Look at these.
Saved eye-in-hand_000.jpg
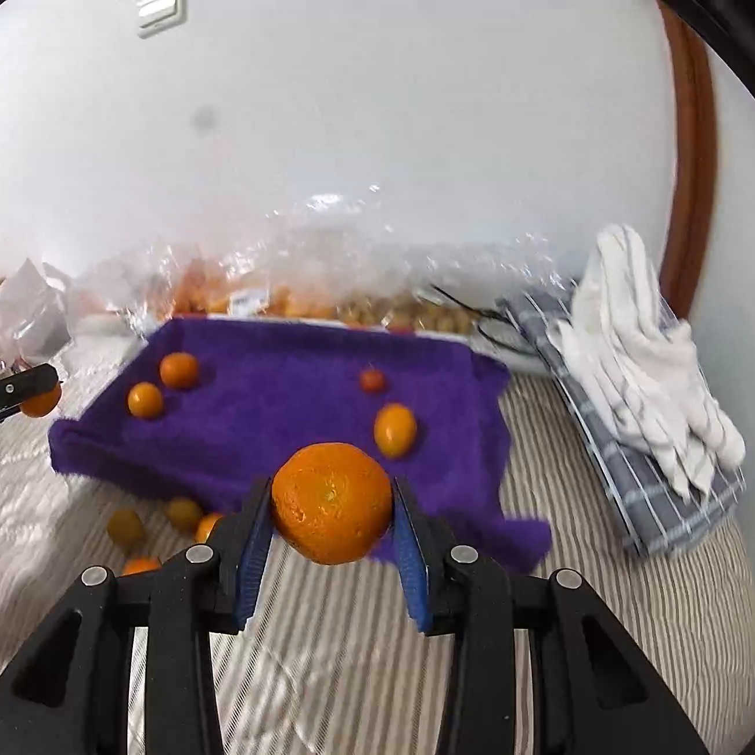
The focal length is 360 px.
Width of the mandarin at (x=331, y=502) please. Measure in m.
0.037 m, roughly.
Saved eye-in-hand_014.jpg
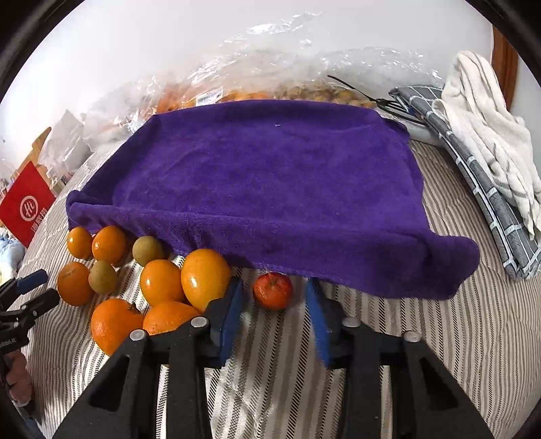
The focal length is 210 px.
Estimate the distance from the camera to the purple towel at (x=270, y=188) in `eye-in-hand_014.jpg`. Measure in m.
About 0.176 m from the camera.
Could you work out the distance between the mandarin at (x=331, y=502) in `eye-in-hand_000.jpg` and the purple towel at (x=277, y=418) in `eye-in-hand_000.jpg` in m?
About 0.214 m apart.
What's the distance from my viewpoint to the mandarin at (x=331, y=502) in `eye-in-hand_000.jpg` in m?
I'd say 0.100 m.
